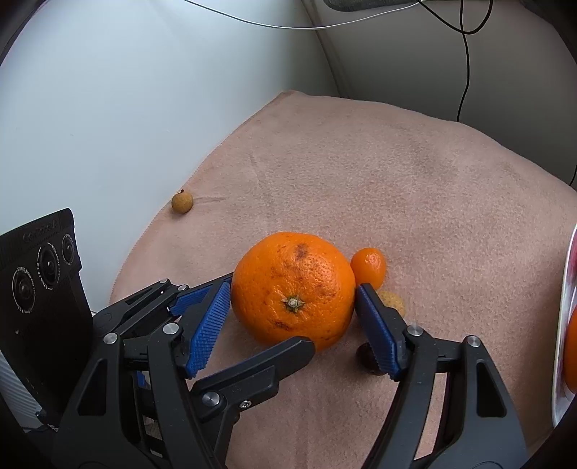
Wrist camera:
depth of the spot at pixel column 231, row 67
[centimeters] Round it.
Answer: That's 25 centimeters.
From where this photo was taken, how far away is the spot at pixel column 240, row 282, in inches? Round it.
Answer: That's 5 inches.
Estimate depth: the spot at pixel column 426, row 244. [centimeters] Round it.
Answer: Close to 13 centimeters.
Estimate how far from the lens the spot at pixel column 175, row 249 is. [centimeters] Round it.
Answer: Maybe 23 centimeters.
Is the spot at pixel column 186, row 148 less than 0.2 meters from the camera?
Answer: No.
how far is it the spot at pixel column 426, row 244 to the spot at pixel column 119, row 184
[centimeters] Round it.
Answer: ~33 centimeters
